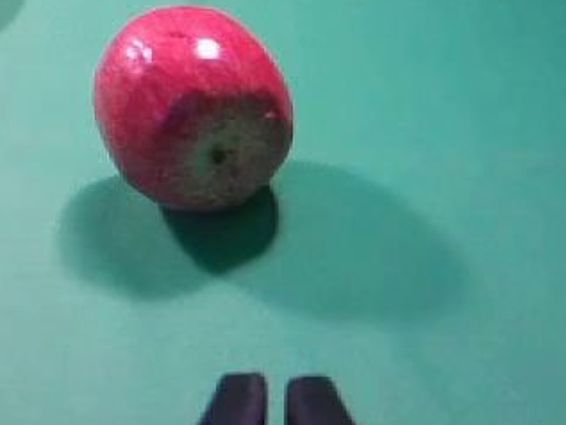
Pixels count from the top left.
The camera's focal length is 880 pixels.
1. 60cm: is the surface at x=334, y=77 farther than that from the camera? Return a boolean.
false
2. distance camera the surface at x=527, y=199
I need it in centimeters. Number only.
37.8
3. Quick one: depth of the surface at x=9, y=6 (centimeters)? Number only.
56.0
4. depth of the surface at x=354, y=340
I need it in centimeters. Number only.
31.7
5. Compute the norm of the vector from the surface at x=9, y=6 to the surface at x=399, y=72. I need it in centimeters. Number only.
26.0
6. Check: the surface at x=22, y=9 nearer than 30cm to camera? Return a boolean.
false
